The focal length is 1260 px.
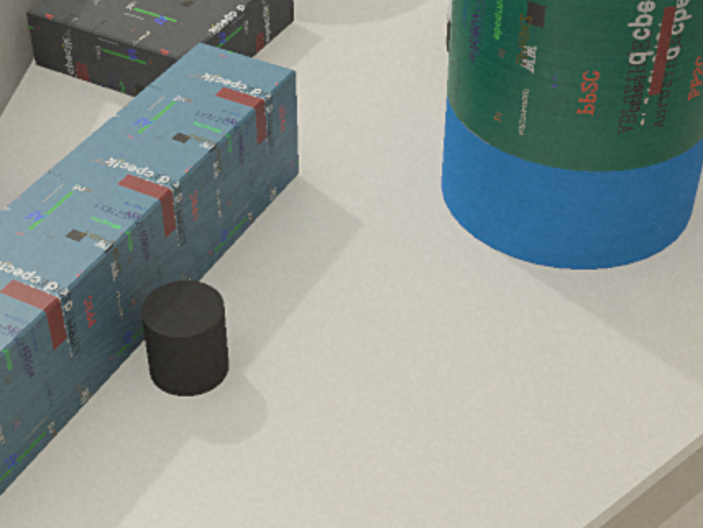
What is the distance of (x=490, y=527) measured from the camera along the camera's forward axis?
0.337m

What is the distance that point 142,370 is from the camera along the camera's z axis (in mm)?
379

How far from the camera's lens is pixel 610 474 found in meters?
0.350

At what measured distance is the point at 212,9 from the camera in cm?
49.1

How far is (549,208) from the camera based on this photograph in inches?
15.75

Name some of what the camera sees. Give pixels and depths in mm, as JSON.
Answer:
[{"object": "box", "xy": [2, 341], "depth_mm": 325}]

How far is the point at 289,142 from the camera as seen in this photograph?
43.7 centimetres

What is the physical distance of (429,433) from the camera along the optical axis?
0.361 metres

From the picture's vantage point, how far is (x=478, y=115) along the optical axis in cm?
39.7
